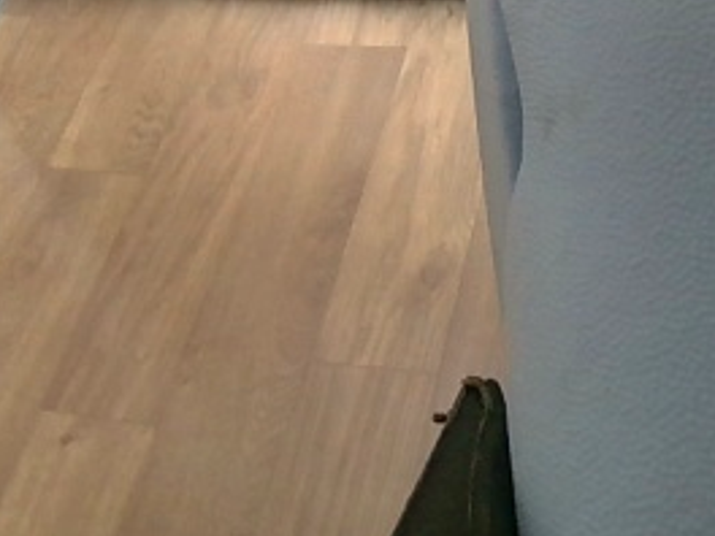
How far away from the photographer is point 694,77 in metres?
0.07

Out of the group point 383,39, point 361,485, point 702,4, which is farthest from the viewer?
point 383,39

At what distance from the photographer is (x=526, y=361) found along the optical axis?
0.253 ft

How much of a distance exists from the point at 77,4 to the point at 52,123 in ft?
0.58

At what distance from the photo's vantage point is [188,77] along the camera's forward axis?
1042mm

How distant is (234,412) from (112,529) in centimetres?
11.7

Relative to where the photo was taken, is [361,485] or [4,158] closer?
[361,485]

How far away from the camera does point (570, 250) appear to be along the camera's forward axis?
0.238ft

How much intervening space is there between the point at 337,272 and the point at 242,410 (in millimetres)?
130

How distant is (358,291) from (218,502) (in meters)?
0.19

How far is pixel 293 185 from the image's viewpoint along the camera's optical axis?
0.93 m

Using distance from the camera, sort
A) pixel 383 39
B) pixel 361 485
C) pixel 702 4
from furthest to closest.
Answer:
pixel 383 39, pixel 361 485, pixel 702 4

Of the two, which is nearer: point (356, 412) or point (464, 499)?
point (464, 499)

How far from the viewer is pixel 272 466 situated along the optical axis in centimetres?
78.6

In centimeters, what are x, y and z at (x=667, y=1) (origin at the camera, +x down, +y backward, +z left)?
(-1.7, -6.7, -2.0)

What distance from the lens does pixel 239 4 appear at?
1093mm

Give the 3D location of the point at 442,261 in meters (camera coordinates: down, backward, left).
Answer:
(-0.006, -0.839, -0.067)

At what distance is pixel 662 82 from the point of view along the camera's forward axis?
0.07 metres

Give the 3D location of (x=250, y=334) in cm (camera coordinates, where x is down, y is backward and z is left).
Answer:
(5.0, -85.6, 8.2)

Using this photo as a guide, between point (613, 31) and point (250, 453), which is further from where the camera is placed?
point (250, 453)

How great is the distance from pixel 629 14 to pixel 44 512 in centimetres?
82.2

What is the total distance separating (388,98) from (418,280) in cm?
19.8

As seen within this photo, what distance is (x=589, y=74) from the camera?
0.07 m
